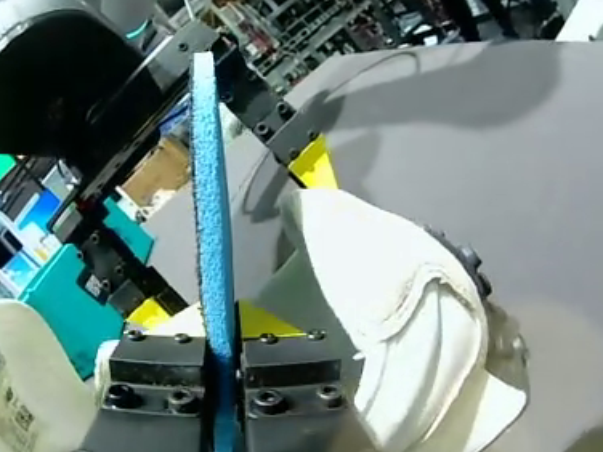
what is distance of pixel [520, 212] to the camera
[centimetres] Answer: Approx. 17.0 cm.
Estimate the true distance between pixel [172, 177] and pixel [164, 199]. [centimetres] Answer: Approx. 25.2 cm.
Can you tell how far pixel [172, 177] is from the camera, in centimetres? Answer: Approx. 295.1 cm.
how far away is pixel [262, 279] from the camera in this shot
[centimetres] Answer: Approx. 31.2 cm.
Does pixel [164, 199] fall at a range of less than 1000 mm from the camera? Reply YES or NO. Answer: NO.
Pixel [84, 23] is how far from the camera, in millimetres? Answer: Approx. 82 mm.
